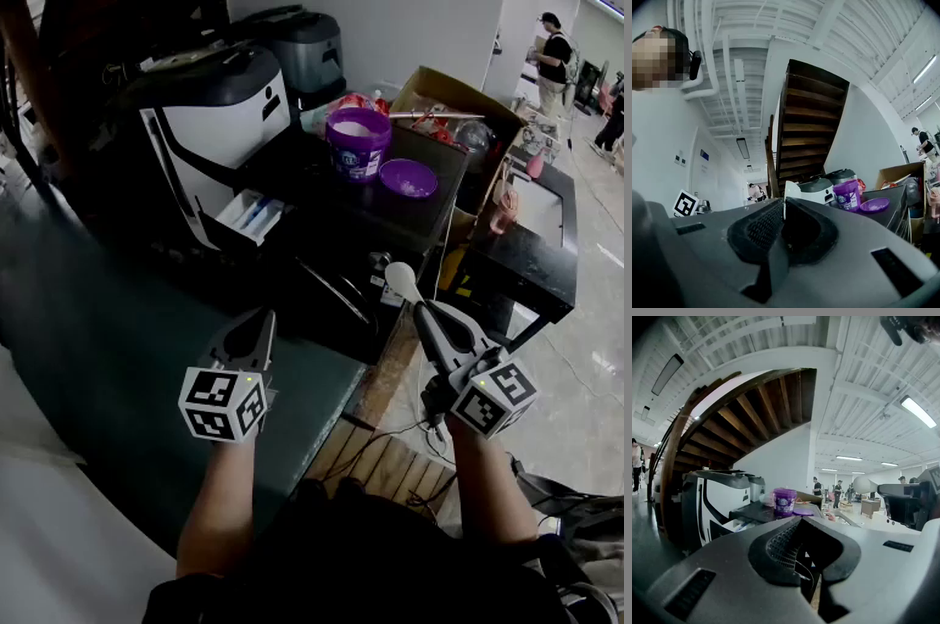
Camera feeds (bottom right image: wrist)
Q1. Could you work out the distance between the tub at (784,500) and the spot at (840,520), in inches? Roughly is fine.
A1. 45 inches

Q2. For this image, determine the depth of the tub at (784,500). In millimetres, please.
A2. 589 millimetres

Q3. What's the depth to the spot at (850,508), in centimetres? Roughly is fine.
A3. 373 centimetres

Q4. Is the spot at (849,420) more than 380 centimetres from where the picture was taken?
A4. No

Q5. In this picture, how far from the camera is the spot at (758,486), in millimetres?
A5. 1497 millimetres

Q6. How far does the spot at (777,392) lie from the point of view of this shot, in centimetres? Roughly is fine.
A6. 108 centimetres

